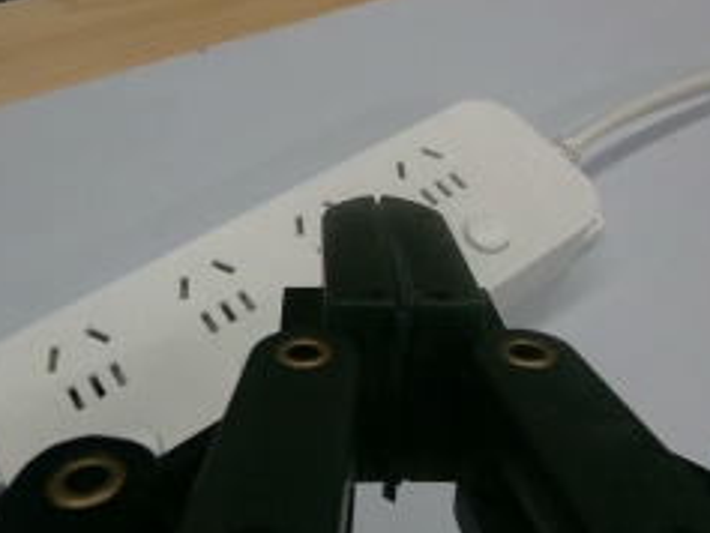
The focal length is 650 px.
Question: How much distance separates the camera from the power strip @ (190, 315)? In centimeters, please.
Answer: 18.9 cm.

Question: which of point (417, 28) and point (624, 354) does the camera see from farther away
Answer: Point (417, 28).

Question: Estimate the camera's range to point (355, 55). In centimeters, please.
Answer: 30.1 cm.

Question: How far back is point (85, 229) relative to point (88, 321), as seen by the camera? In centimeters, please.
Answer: 5.6 cm.

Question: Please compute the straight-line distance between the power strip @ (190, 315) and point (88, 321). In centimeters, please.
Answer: 2.9 cm.

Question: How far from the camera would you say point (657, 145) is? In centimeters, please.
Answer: 28.6 cm.

